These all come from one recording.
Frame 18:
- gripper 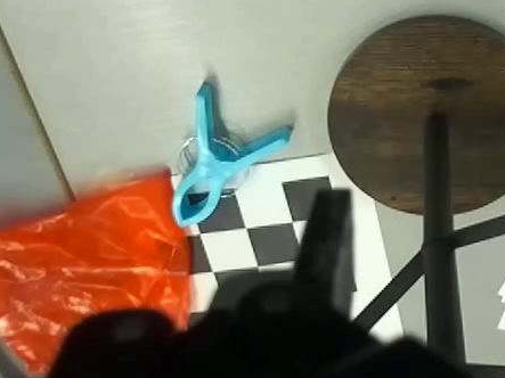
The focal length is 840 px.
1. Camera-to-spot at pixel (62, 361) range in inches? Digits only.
4.4
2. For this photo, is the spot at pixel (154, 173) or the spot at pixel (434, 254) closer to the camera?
spot at pixel (434, 254)
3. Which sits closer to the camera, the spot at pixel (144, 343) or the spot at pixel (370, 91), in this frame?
spot at pixel (144, 343)
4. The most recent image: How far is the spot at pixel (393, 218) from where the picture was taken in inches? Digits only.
27.6
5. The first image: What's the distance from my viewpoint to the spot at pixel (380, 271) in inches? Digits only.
28.9
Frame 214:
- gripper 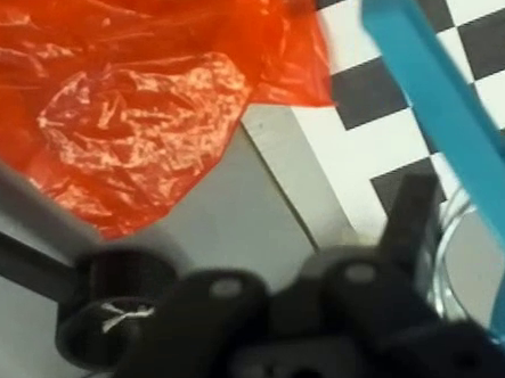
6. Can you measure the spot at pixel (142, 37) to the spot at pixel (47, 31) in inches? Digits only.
1.6
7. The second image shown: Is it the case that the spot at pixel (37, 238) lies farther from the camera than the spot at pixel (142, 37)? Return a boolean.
true
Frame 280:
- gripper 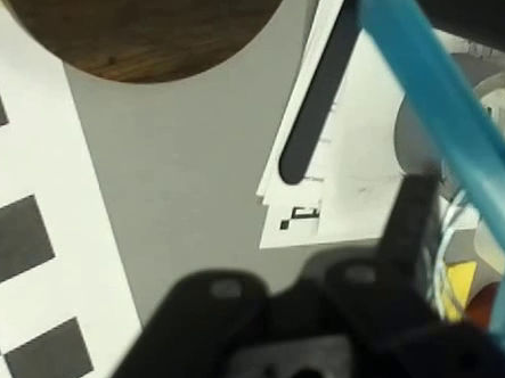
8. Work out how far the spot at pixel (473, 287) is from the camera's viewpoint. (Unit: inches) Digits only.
27.1
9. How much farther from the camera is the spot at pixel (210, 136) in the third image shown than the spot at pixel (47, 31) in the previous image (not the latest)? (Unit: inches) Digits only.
3.4
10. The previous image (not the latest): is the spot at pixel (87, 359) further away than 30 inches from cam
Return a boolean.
false
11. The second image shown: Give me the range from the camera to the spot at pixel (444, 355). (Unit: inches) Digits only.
3.8
